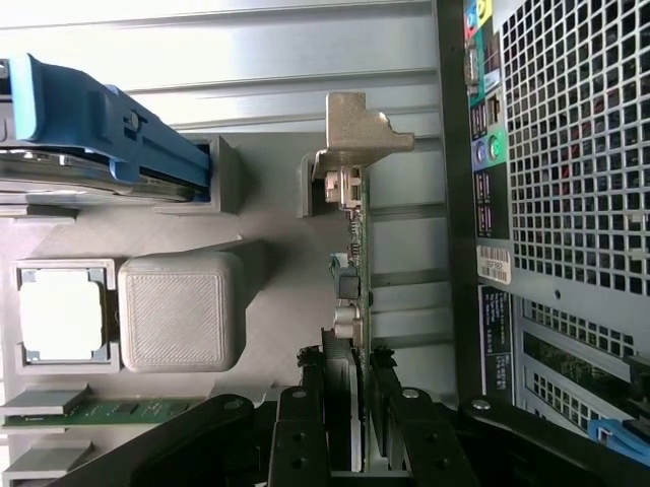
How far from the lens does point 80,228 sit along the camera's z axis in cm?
23.2

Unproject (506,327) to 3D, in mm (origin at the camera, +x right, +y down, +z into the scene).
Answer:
(105, 46, 230)

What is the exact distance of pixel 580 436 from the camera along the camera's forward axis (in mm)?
87

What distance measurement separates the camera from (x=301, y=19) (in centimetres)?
23.2

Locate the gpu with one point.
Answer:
(352, 254)

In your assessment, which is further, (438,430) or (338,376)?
(338,376)

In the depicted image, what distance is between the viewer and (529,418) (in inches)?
3.74

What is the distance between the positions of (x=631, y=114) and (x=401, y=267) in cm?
14.6

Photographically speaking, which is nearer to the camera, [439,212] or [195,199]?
[195,199]

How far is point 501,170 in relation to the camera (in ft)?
0.629

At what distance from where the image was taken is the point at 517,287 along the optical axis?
18.5cm

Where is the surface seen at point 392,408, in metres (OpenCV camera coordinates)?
(0.018, 0.041, 0.103)

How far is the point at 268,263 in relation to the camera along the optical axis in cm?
23.7

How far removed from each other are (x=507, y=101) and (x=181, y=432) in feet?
0.602

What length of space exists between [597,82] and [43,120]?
0.497 ft

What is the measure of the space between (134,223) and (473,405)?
8.12 inches

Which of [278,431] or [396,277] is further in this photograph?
[396,277]

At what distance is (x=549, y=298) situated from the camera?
16.0 cm
